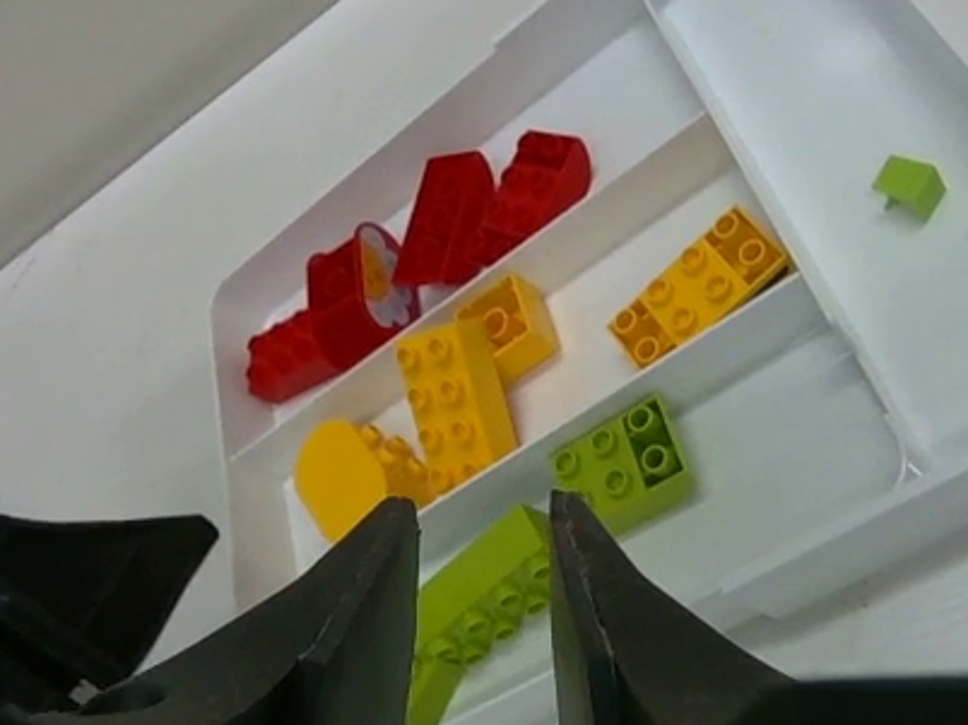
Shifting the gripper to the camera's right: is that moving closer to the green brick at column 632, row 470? yes
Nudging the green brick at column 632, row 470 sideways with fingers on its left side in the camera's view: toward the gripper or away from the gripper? away from the gripper
